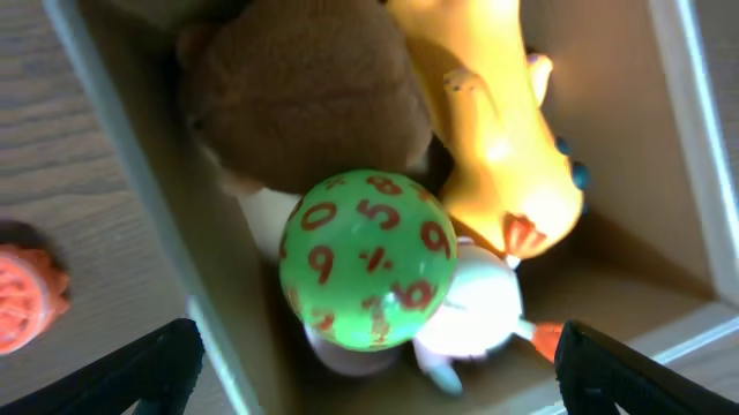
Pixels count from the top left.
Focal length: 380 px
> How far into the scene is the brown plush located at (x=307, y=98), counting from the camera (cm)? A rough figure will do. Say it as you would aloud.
Thirteen centimetres.
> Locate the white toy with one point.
(x=479, y=311)
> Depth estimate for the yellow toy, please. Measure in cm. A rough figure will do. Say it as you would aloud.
Fifteen centimetres.
